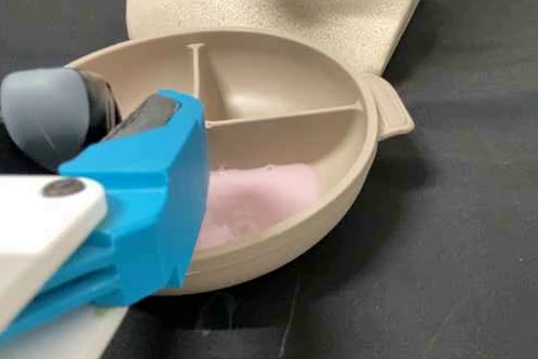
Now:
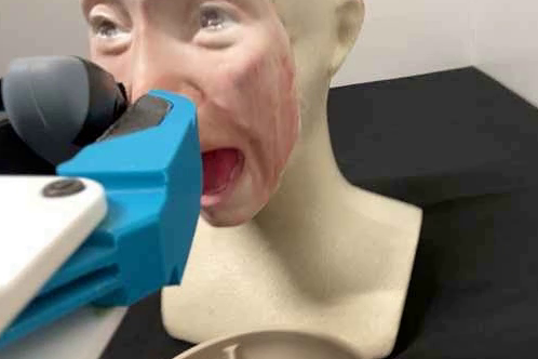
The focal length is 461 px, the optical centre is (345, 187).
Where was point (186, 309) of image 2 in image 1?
[153, 18]
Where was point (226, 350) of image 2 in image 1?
[189, 47]
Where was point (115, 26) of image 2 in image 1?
out of view
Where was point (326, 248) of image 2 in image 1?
out of view
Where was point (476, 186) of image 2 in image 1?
out of view
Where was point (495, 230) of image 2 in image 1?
[513, 0]
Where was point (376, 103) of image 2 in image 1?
out of view
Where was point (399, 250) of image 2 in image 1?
out of view
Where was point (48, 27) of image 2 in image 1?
out of view
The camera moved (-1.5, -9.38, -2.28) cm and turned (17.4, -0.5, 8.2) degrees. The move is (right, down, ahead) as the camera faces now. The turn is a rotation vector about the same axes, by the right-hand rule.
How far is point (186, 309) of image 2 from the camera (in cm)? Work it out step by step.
Same point in image 1: (153, 18)
Lens distortion: small
Corrected for the turn = (153, 18) rotated by (-17.4, 0.5, -8.2) degrees = (156, 191)
Disparity in y = 191 − 309 = -118 px
Pixels from centre = 191 − 187 = 4 px
Depth = (focal length × move down − pixels from centre × move ahead) ÷ disparity = (461 × (-9.38) − 4 × (-2.28)) ÷ (-118) = (-4324.18 − (-9.12)) ÷ (-118) = -4315.06 ÷ (-118) = 36.6 cm
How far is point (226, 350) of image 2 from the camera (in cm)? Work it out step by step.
Same point in image 1: (189, 47)
Lens distortion: small
Corrected for the turn = (189, 47) rotated by (-17.4, 0.5, -8.2) degrees = (191, 213)
Disparity in y = 213 − 350 = -137 px
Pixels from centre = 213 − 187 = 26 px
Depth = (focal length × move down − pixels from centre × move ahead) ÷ disparity = (461 × (-9.38) − 26 × (-2.28)) ÷ (-137) = (-4324.18 − (-59.28)) ÷ (-137) = -4264.9 ÷ (-137) = 31.1 cm
